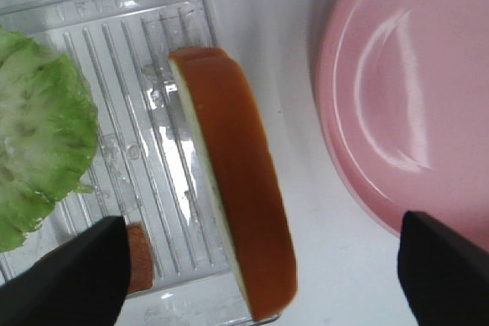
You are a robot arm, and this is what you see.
required lateral move for the tray at x=117, y=14	left
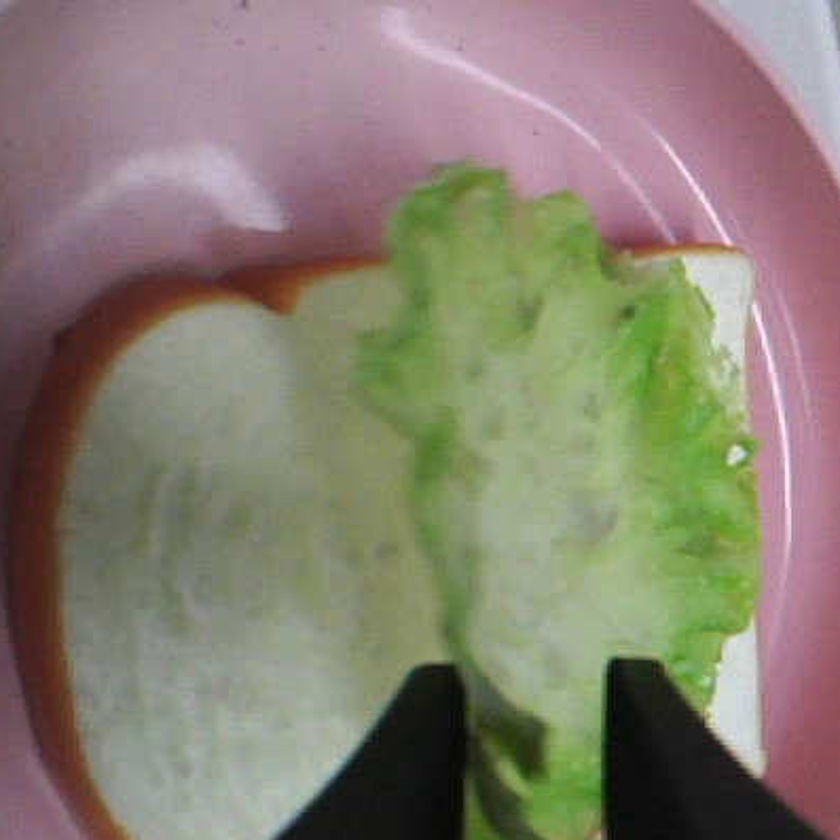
required lateral move for the plate at x=60, y=149	left
